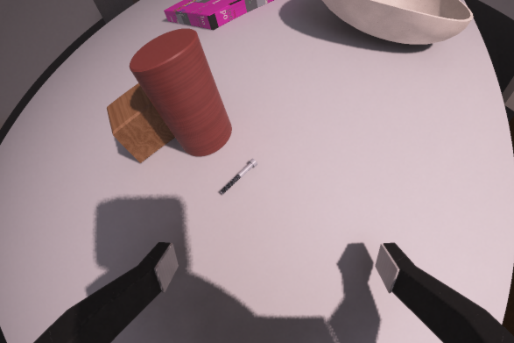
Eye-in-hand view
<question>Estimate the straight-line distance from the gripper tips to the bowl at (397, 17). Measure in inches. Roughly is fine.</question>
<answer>7 in</answer>
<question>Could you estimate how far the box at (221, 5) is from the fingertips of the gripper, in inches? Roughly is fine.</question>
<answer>11 in</answer>
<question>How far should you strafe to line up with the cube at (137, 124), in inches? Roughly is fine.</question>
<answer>left 3 in</answer>
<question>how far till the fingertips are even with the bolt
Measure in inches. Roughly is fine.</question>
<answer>2 in</answer>
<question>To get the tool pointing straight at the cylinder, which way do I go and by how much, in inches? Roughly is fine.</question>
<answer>left 2 in and up 3 in</answer>
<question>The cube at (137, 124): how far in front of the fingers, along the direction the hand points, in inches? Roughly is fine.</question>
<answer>2 in</answer>
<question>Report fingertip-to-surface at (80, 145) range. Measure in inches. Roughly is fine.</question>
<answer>8 in</answer>
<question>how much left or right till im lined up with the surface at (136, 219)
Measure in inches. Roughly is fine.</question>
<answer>left 3 in</answer>
